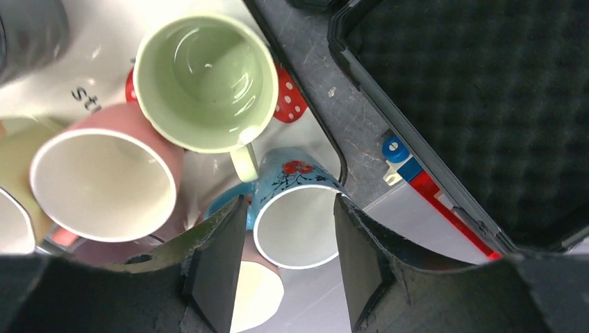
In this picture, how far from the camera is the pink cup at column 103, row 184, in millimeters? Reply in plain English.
The depth is 229 mm.
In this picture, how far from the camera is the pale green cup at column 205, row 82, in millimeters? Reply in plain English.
The depth is 265 mm.
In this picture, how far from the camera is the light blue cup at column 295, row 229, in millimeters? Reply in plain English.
The depth is 268 mm.
